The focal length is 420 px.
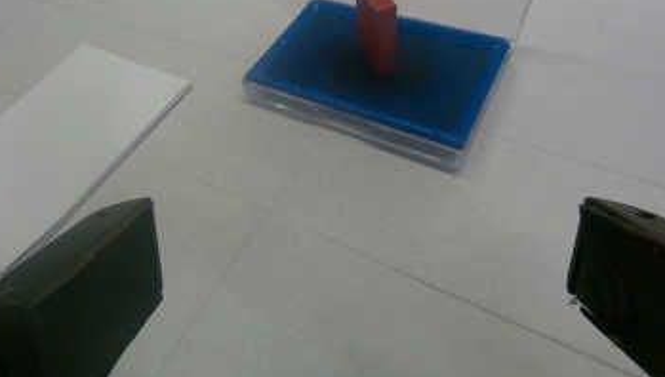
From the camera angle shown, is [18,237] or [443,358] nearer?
[443,358]

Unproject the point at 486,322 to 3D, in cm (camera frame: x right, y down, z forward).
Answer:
(6.4, 5.6, 17.2)

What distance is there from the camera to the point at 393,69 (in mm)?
233

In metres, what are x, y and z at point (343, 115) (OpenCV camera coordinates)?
(0.006, -0.040, 0.227)

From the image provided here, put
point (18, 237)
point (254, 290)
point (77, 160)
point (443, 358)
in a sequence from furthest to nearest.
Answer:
point (77, 160) → point (18, 237) → point (254, 290) → point (443, 358)

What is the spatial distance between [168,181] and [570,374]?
209 mm

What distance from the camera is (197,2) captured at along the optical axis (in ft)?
1.067

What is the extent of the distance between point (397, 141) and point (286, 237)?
0.252 feet

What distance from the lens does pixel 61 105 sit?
270mm

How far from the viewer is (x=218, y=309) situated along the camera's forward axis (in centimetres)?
18.7

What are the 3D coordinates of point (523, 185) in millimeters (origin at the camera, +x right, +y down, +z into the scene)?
(94, -1, 205)

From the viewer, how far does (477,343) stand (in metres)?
0.168

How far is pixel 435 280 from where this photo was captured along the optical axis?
184 millimetres

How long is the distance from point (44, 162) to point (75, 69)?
0.085 metres

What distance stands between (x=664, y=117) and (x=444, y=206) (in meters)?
0.128

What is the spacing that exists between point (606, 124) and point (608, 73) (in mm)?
40

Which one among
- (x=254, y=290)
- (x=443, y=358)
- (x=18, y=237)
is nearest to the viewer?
(x=443, y=358)

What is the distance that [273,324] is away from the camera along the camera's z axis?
0.593ft

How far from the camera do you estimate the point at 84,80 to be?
28.3cm

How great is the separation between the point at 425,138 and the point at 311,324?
0.106m

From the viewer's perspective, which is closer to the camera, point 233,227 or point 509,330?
point 509,330

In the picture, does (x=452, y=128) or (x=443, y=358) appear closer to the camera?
(x=443, y=358)

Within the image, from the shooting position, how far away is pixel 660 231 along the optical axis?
0.074m
